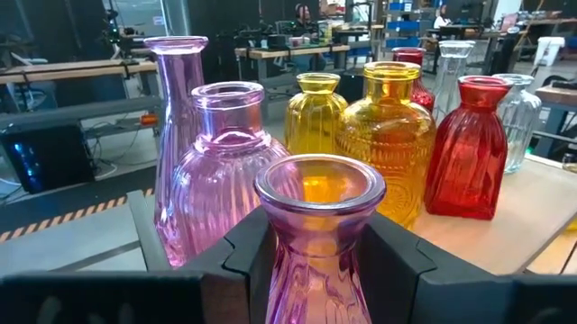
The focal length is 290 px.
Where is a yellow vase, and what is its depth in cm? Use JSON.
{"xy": [388, 130], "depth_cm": 17.7}
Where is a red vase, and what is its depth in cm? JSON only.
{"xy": [470, 152], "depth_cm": 22.9}
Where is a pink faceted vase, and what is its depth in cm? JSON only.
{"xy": [315, 296], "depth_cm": 8.5}
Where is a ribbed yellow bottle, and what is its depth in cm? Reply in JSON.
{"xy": [315, 108], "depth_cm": 23.1}
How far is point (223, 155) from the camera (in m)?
0.121
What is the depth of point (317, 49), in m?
3.460
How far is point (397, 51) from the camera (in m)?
0.266
